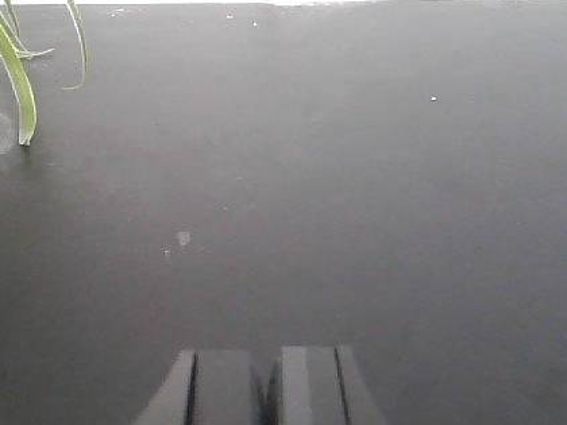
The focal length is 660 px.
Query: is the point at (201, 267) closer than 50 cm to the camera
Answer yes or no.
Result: Yes.
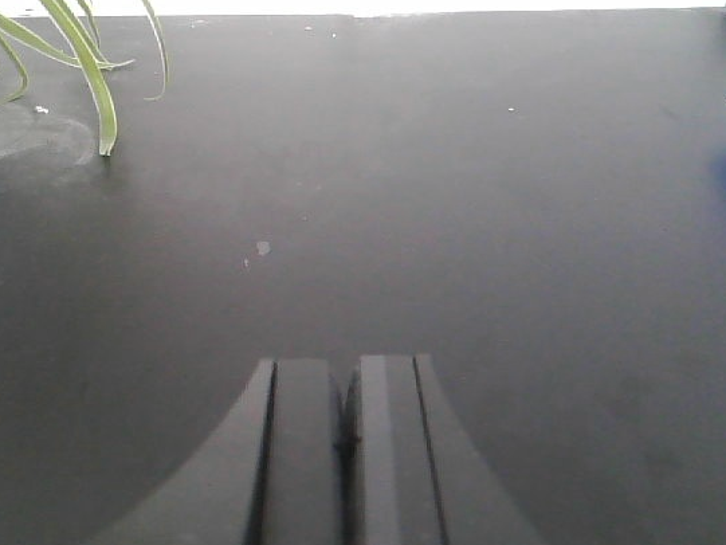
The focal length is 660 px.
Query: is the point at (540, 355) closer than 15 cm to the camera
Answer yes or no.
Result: No.
